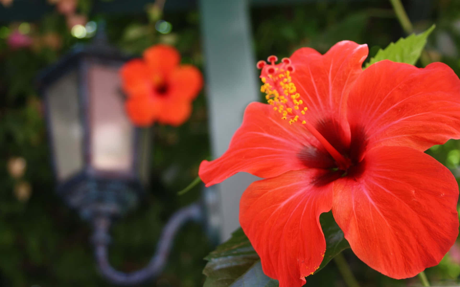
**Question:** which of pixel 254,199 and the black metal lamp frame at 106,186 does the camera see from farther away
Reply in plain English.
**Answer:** The black metal lamp frame at 106,186 is the more distant one.

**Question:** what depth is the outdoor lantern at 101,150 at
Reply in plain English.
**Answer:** 0.955 meters from the camera.

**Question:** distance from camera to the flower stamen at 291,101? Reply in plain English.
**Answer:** Looks like 0.288 meters.

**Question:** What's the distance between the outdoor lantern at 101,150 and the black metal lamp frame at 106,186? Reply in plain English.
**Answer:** 0.060 meters

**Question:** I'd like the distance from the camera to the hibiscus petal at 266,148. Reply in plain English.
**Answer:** Depth: 0.281 meters.

